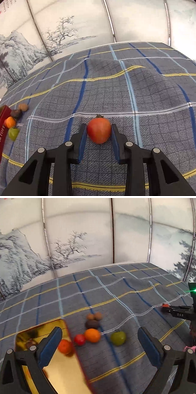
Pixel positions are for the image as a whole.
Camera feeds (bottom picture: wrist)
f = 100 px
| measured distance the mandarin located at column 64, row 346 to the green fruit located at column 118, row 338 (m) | 0.132 |
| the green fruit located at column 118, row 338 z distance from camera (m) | 0.209 |
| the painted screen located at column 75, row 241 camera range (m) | 0.590 |
